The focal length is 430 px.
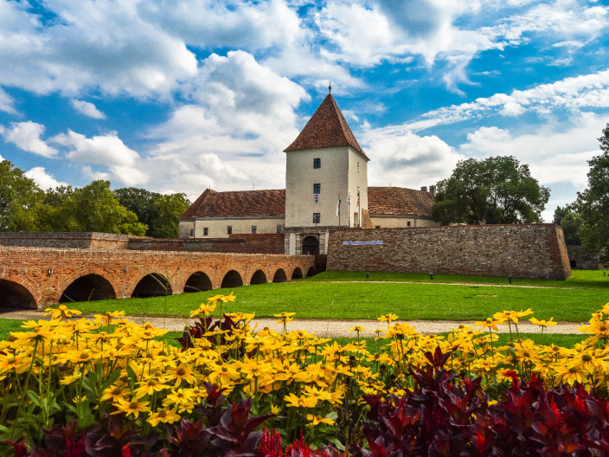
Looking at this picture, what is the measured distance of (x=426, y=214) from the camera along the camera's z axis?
49.9 meters

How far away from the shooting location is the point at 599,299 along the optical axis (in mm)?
15497

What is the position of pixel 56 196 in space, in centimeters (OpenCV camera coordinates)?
(-3746, -491, 6523)

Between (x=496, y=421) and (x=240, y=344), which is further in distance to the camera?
(x=240, y=344)

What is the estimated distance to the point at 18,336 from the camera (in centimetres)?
192

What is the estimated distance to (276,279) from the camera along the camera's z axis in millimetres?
29919

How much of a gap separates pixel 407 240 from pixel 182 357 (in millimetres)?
33589

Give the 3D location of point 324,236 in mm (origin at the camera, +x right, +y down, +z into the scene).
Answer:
(1820, 734, 38396)

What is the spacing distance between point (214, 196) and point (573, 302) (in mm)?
44420

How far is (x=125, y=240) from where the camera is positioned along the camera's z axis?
41.3 meters

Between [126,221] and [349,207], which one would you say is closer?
[349,207]

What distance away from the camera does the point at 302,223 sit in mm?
39908

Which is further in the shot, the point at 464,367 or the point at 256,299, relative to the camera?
the point at 256,299

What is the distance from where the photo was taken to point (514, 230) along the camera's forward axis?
31640 millimetres

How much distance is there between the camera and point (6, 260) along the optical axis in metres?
12.1

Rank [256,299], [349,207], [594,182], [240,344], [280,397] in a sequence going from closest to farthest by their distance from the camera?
[280,397], [240,344], [256,299], [594,182], [349,207]

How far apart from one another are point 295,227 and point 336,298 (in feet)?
76.8

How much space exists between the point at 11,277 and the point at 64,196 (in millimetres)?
59430

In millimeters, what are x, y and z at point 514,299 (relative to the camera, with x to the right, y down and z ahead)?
(7931, 2665, 16202)

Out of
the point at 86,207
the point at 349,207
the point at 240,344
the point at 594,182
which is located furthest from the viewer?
the point at 86,207

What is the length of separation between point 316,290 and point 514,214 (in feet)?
111

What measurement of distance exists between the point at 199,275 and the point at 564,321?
1608cm

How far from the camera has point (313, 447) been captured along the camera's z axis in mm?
1911
